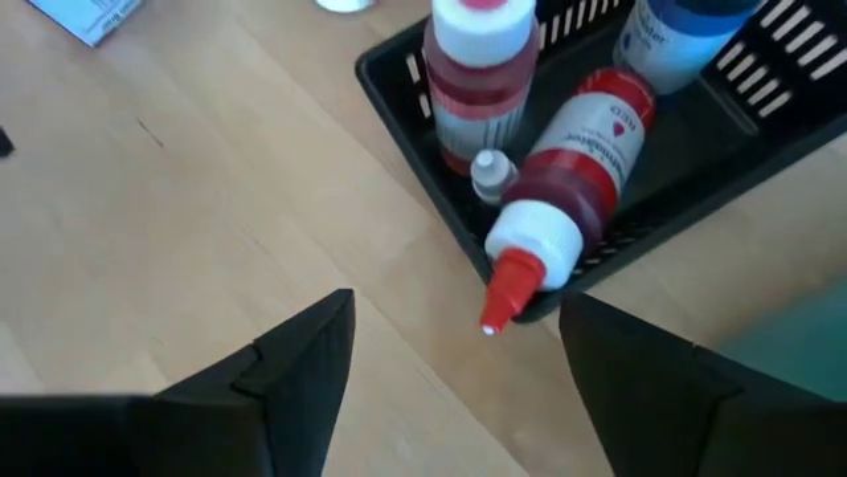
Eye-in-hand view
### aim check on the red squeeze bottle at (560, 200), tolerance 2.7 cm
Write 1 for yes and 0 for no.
0

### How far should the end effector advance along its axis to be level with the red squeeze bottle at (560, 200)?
3.4 cm

